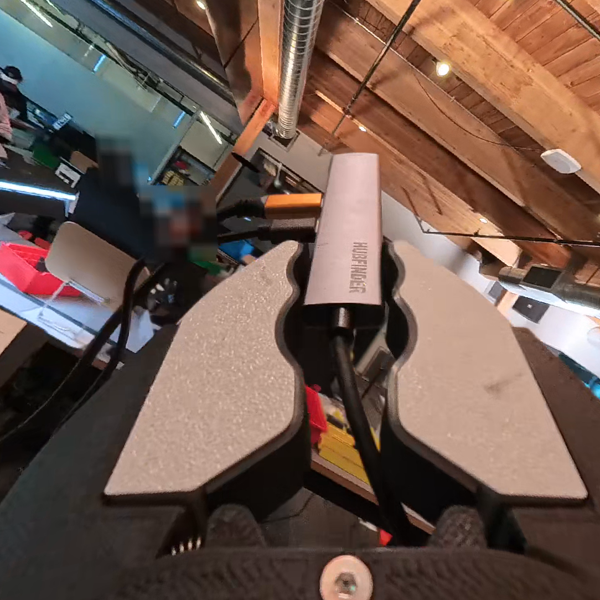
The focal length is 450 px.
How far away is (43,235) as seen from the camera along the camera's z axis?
2.566 m

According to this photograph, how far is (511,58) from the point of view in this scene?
2878 millimetres

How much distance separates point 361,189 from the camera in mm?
149

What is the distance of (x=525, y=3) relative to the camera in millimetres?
2520

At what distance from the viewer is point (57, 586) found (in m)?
0.059

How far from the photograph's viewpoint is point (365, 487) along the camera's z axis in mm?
1842

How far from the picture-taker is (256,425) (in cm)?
7.5

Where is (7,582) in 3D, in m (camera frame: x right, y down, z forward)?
(-0.034, 0.034, 0.060)

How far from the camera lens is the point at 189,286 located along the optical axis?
6.688ft

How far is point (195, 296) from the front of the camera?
81.72 inches
